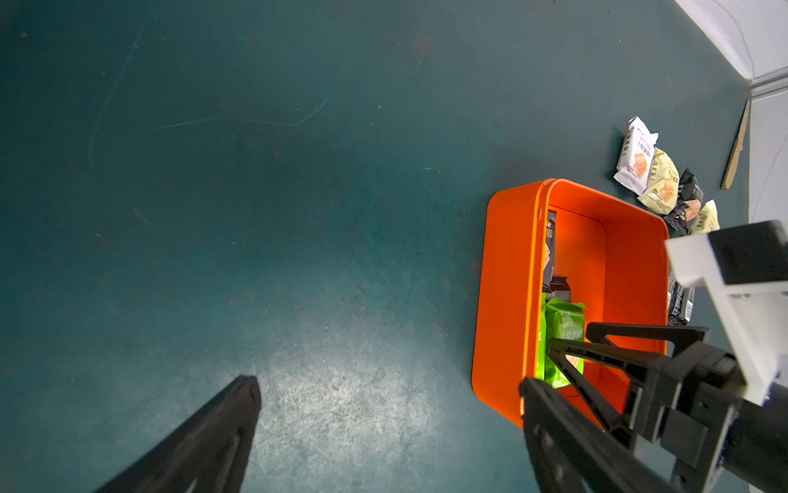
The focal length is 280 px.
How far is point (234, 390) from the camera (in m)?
0.085
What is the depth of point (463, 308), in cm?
23.7
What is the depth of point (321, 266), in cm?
19.2
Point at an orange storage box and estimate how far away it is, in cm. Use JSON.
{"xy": [611, 255], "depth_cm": 30.6}
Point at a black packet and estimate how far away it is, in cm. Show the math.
Location: (682, 216)
Endpoints: (674, 229), (697, 180)
Span in pixels = sqrt((697 - 674)^2 + (229 - 180)^2) = 54 px
Physical span ≈ 7.1 cm
Depth = focal length * physical span / span in pixels = 280 * 7.1 / 54 = 36.8 cm
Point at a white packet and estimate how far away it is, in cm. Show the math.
Location: (636, 158)
Endpoints: (628, 188), (645, 125)
Span in pixels = sqrt((645 - 628)^2 + (188 - 125)^2) = 65 px
Physical span ≈ 7.9 cm
Depth = focal length * physical span / span in pixels = 280 * 7.9 / 65 = 34.0 cm
